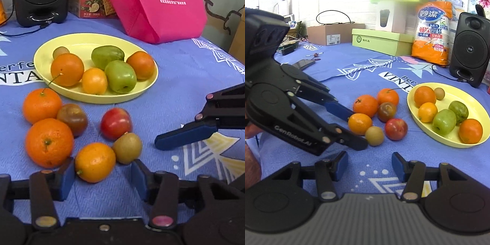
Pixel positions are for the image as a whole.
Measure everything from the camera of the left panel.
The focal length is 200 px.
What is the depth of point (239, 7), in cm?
87.7
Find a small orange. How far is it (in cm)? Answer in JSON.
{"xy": [95, 162], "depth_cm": 14.7}
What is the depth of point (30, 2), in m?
0.363
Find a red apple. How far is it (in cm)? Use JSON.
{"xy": [116, 123], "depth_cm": 18.3}
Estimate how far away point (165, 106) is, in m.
0.247
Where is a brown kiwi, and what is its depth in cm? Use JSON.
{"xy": [127, 148], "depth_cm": 16.3}
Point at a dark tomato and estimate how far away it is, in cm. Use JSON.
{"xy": [72, 119], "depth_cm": 18.2}
